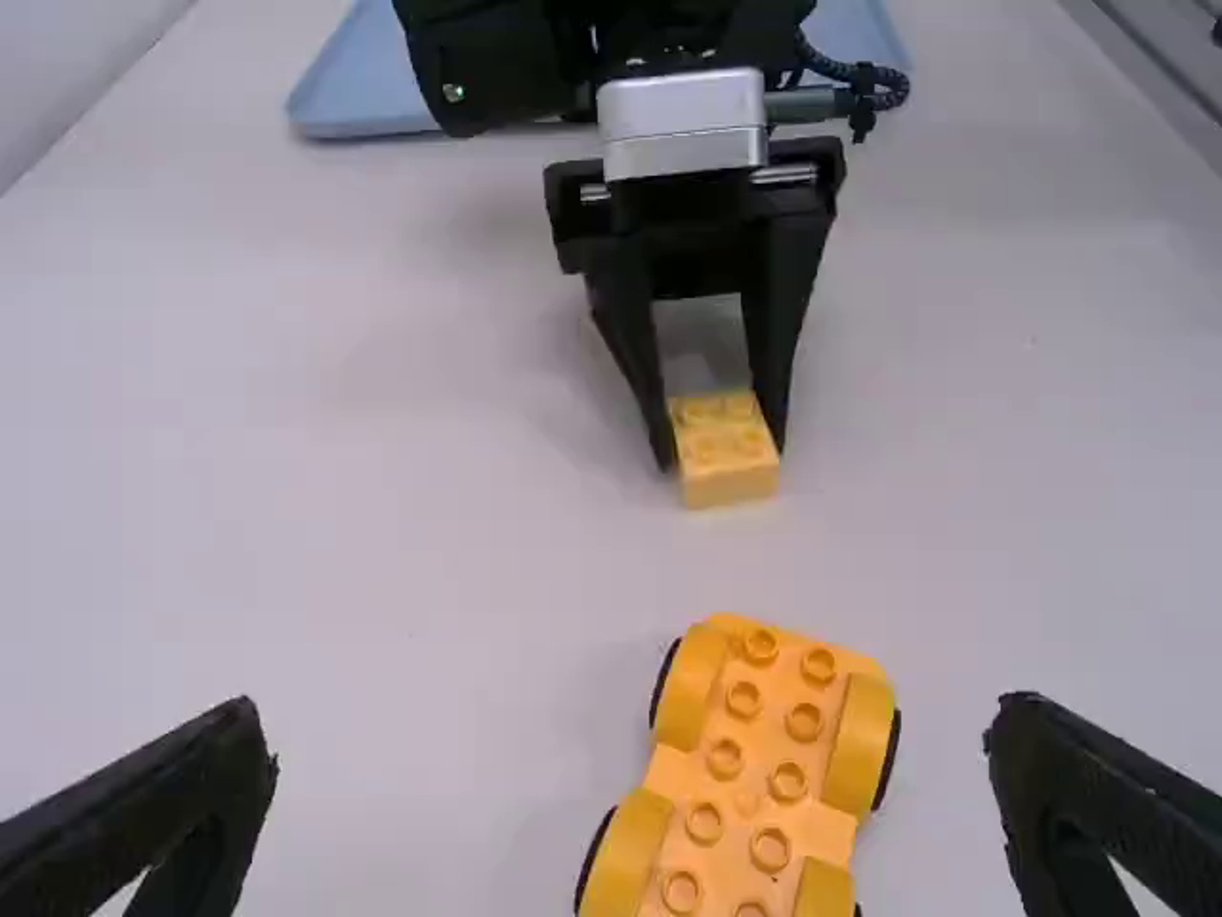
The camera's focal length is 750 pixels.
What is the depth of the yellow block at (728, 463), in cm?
26.9
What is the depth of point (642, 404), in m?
0.26
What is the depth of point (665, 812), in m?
0.17
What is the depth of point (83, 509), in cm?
28.0
